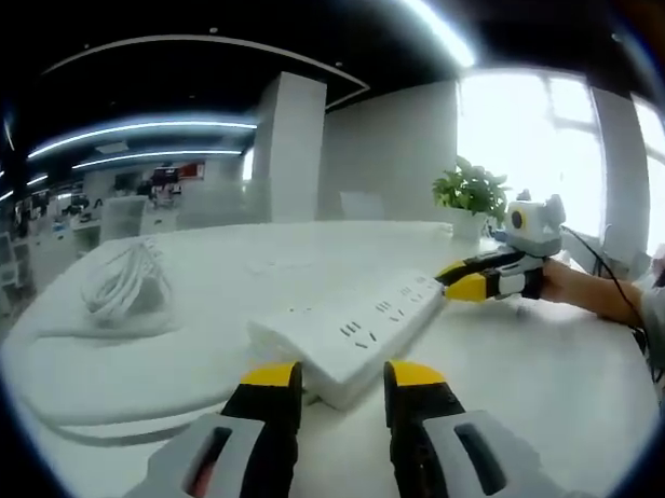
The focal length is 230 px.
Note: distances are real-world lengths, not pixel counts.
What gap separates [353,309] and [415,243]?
1.808 feet

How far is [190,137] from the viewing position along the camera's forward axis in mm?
3762

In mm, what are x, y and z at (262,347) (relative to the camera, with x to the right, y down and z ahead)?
(-46, 64, 134)

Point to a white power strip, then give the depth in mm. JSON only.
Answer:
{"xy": [356, 327], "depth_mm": 145}

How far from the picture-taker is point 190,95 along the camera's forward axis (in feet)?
8.16

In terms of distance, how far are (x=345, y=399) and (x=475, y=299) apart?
0.18 metres

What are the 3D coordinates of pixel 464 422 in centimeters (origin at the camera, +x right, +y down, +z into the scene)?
(4.1, 5.4, 4.7)

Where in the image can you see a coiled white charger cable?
(124, 284)

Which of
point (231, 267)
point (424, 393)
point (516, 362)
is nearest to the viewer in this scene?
point (424, 393)

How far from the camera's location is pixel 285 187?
8.957ft

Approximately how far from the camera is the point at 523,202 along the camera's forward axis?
0.21 metres

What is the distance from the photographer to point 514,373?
11.9cm

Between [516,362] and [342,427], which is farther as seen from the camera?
[516,362]

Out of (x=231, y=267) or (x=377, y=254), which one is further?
(x=377, y=254)

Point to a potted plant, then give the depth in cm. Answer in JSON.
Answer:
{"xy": [470, 190], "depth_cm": 78.5}

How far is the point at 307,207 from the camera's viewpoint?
298.2 centimetres

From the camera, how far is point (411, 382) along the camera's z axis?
0.08m

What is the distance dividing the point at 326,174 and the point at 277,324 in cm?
407.6

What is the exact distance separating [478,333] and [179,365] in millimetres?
265

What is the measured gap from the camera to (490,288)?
20.3 cm

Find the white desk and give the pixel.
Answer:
[545, 386]
